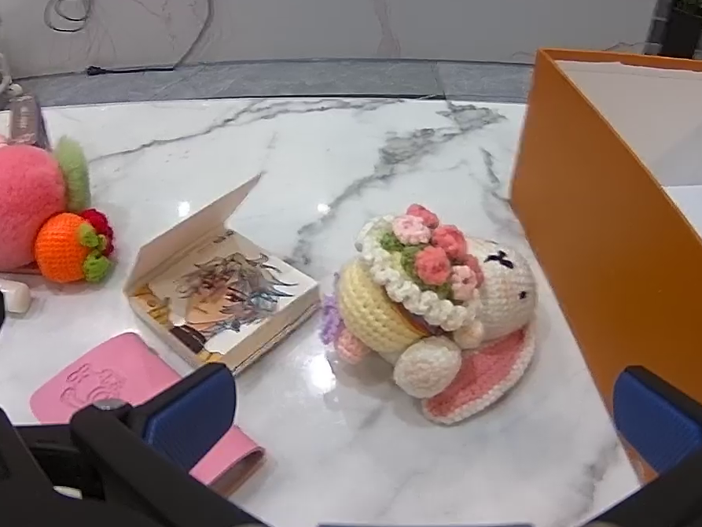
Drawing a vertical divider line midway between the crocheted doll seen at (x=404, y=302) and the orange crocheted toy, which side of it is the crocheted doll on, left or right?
right
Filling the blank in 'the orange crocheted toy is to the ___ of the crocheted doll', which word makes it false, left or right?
right
